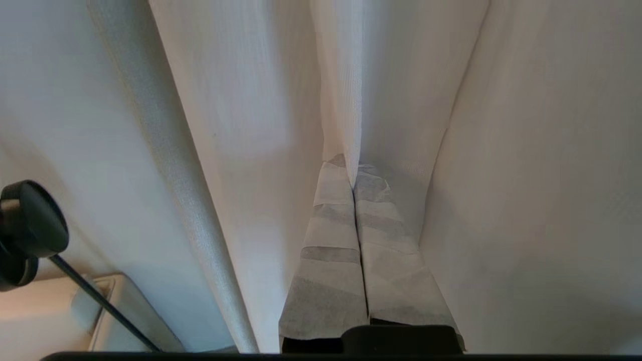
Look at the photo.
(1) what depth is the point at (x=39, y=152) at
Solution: 580 millimeters.
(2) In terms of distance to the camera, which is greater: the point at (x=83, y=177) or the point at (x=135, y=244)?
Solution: The point at (x=135, y=244).
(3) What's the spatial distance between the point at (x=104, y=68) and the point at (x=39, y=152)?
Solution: 209 millimeters.
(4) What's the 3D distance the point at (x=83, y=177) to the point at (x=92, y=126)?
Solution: 118 millimeters.
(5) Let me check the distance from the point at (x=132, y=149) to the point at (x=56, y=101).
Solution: 130 millimeters.
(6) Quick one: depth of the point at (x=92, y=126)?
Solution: 566 millimeters.
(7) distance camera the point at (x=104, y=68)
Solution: 512 millimeters.
